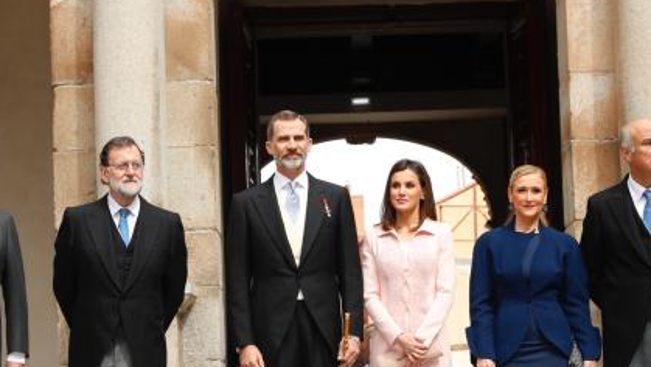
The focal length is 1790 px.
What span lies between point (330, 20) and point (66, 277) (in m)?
8.44

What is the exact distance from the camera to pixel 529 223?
7041 mm

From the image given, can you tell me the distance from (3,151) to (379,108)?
6024 millimetres

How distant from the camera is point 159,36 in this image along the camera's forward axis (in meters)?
10.2

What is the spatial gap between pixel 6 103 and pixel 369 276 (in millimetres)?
8385

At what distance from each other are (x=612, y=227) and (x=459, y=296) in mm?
41557

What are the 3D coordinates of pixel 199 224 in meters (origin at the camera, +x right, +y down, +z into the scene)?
(-0.72, 0.24, 10.20)

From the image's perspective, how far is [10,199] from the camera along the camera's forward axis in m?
14.8

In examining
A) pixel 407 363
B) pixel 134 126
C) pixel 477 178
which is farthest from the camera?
pixel 477 178

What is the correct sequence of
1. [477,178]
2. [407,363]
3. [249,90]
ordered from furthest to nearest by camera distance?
[477,178] > [249,90] > [407,363]

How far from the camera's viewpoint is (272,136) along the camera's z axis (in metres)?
7.10

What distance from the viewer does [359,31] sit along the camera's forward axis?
16235 mm

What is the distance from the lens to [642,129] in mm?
7153

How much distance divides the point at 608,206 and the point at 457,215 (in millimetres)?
44917

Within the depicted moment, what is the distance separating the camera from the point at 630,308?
7.14m

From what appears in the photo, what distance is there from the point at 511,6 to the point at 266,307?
8561 mm

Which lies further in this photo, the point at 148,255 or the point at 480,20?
the point at 480,20

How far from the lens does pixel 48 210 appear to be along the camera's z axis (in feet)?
47.9

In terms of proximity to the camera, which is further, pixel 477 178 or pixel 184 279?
pixel 477 178

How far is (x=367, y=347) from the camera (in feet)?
23.7

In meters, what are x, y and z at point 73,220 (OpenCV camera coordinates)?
(-0.99, 0.14, 7.01)

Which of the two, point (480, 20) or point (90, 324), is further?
point (480, 20)

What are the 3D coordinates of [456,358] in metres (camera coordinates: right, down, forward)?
(3.59, 4.80, 49.00)
